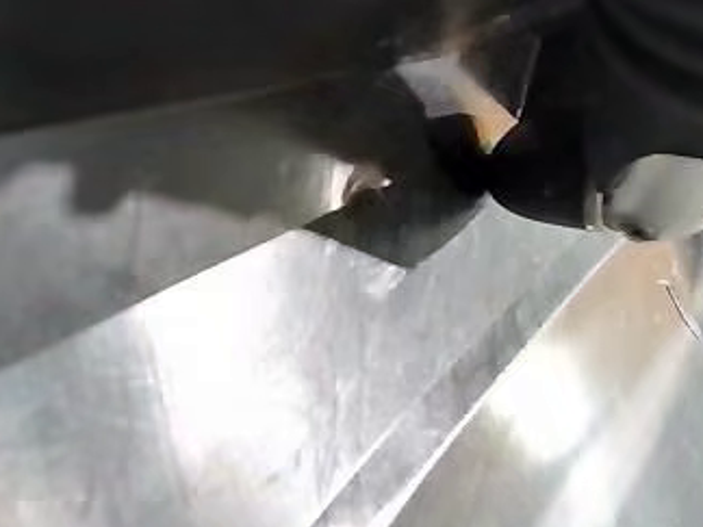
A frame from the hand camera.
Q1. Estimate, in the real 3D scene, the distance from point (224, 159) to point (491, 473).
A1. 2.5 inches

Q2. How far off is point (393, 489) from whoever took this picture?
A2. 3.5 inches

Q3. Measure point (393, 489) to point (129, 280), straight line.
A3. 1.7 inches

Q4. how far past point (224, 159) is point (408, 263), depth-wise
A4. 1.0 inches

